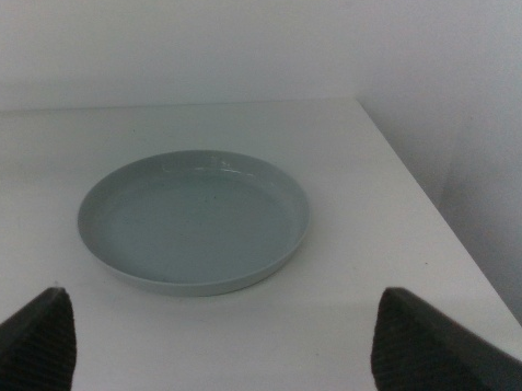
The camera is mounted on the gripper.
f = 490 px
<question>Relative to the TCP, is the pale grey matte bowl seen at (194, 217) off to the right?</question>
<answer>no</answer>
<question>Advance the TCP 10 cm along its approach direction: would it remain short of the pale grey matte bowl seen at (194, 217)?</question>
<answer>yes</answer>
